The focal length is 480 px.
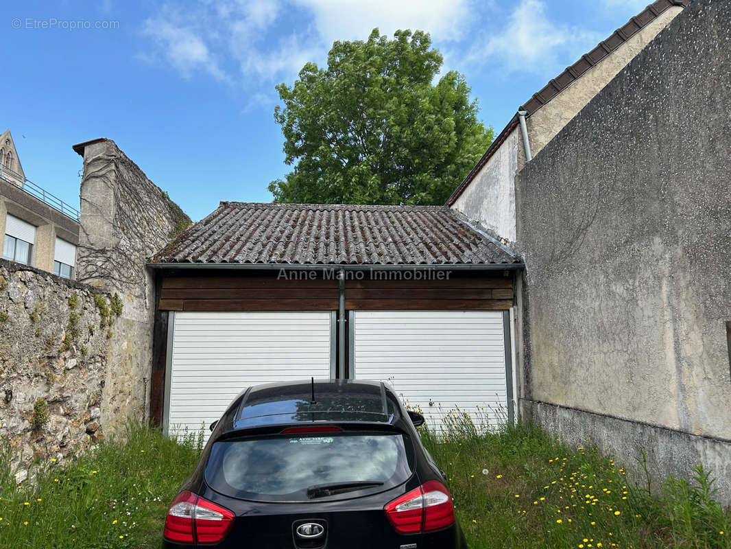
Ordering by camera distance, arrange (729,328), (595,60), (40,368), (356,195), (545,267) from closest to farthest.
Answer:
(729,328), (40,368), (545,267), (595,60), (356,195)

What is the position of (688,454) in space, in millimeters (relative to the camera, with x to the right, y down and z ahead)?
(3039, 1696, 4559)

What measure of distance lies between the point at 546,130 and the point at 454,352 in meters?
4.44

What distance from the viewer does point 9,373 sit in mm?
4719

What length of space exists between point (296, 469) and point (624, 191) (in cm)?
499

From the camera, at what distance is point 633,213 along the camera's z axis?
18.0 feet

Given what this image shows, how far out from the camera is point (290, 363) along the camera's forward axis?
8.50 m

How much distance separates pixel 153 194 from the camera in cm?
907

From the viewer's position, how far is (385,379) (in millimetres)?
8508

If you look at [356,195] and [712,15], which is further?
[356,195]

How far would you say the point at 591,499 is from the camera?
15.2 feet

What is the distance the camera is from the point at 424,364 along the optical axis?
8.66 meters

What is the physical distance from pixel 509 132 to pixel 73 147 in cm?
758

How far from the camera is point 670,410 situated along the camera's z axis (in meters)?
4.86

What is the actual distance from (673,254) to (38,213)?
29.4 meters

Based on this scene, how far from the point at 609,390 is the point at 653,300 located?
1.40 m

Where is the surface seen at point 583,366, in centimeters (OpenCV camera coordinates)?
(296, 124, 656)

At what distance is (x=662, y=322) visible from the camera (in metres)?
5.01

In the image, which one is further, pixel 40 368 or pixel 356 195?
pixel 356 195

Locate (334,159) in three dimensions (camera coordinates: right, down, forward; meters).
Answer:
(-1.40, -5.14, 21.64)

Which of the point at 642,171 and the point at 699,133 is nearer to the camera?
the point at 699,133

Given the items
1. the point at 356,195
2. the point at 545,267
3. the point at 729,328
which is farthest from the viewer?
the point at 356,195

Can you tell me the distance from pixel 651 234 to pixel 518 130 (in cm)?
451
